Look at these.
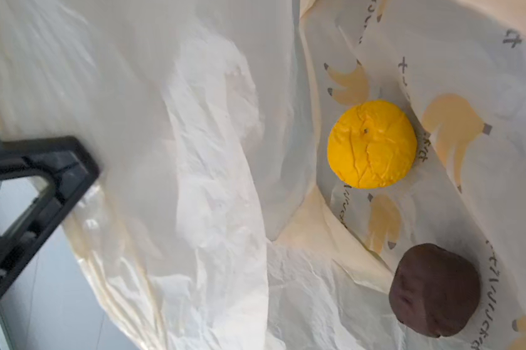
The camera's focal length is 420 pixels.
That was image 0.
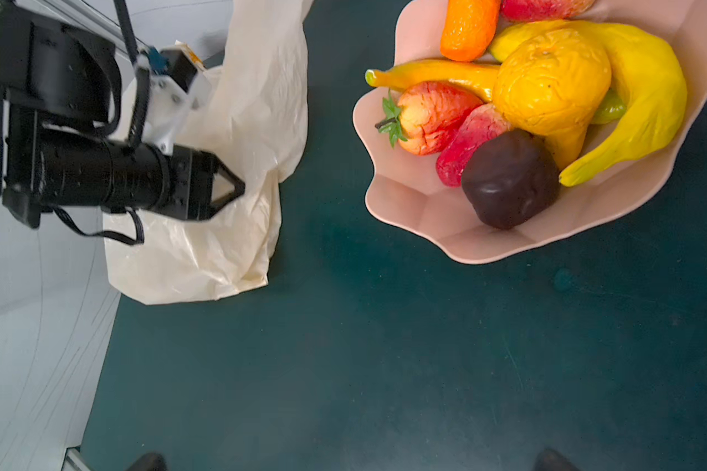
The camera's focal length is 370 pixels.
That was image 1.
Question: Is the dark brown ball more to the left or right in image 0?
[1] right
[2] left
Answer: 1

